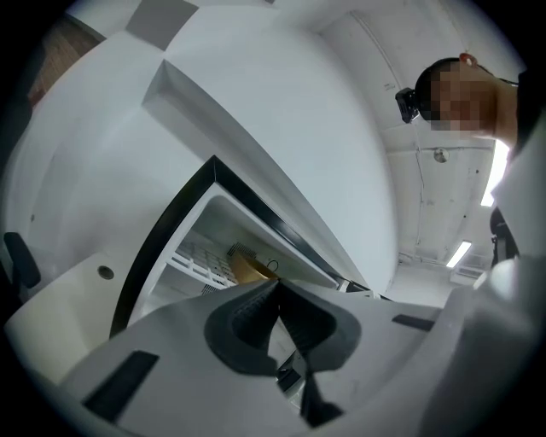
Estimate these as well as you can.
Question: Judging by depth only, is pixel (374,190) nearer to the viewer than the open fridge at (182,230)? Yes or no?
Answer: no

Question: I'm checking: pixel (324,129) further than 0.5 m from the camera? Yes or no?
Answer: yes

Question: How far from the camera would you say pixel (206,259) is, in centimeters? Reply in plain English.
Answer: Pixel (206,259) is at a depth of 26.5 cm.

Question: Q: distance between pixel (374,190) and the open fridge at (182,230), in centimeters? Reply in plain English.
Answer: The vector from pixel (374,190) to the open fridge at (182,230) has a length of 144.2 cm.

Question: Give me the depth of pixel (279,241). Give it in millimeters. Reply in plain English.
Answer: The camera is separated from pixel (279,241) by 189 mm.

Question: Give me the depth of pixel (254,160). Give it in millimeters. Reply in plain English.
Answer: The depth of pixel (254,160) is 544 mm.

